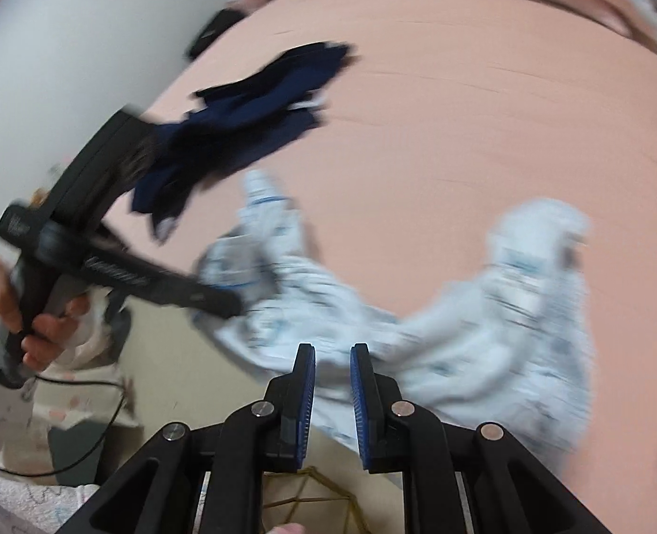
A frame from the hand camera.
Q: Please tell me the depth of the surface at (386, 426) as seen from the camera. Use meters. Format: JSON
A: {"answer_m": 0.075}
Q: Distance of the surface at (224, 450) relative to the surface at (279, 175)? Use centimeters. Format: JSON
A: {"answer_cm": 30.9}
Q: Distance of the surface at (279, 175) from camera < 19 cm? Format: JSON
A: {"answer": false}
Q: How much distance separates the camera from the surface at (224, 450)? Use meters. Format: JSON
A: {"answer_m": 0.061}
